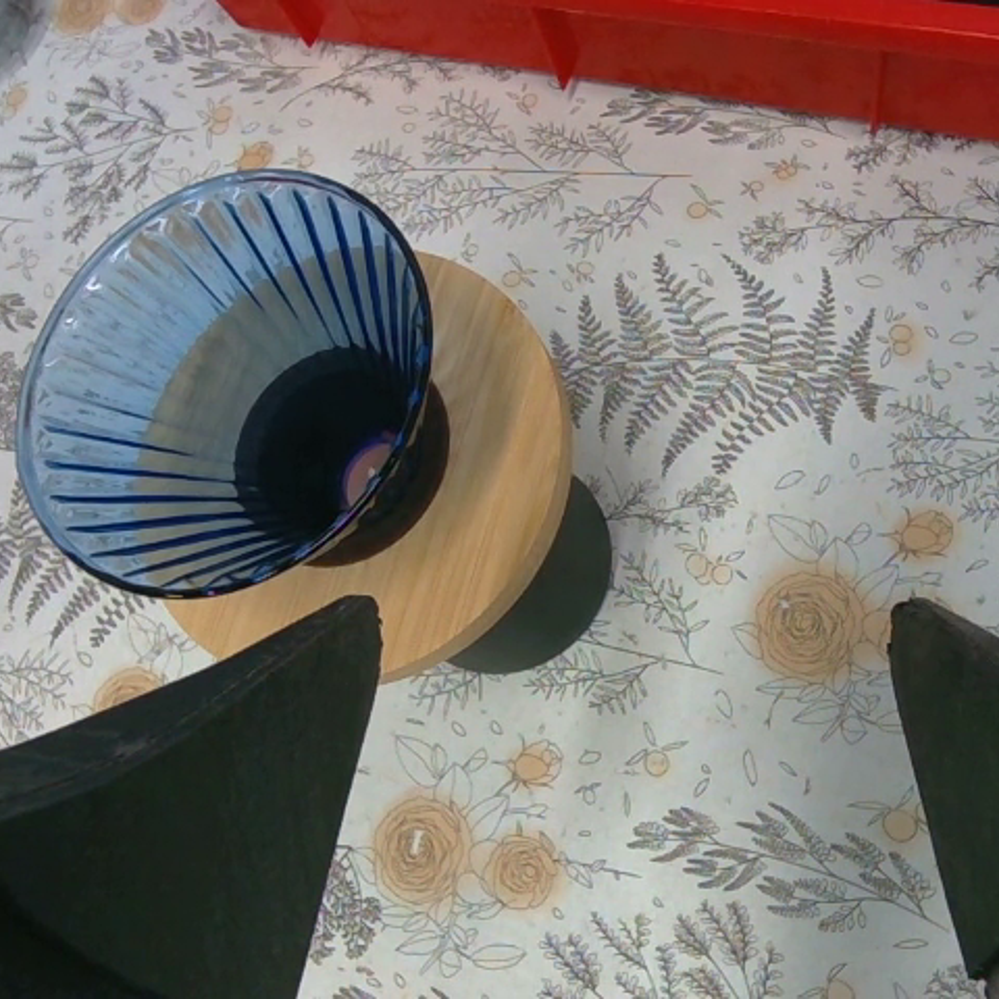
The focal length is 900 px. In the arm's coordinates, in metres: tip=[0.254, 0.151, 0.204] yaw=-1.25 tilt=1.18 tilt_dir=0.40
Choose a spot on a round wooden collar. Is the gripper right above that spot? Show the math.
Round wooden collar: pixel (448, 577)
Where the gripper would land: (745, 712)
Gap right in the image ≈ -0.057 m
Gap up in the image ≈ 0.022 m
Image right, in the arm's axes = (cos(yaw), sin(yaw)) = (cos(-1.25), sin(-1.25)) = (0.315, -0.949)
Image up, in the arm's axes = (-sin(yaw), cos(yaw)) = (0.949, 0.315)
Move = gap right × image right + gap up × image up = -0.057 × (0.315, -0.949) + 0.022 × (0.949, 0.315) = (0.003, 0.061) m
Target = tip + move = (0.254, 0.151) + (0.003, 0.061) = (0.257, 0.212) m
Distance to move = √(0.003² + 0.061²) = 0.061 m
Lined up (within 0.02 m)? 0.061 ≥ 0.02, so no
